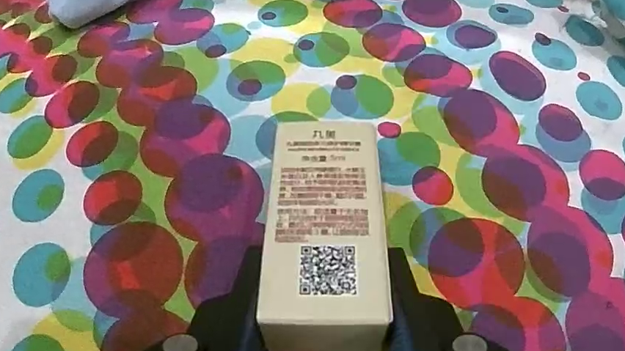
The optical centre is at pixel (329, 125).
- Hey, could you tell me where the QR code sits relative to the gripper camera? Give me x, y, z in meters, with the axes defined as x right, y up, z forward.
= (0.001, -0.030, 0.099)
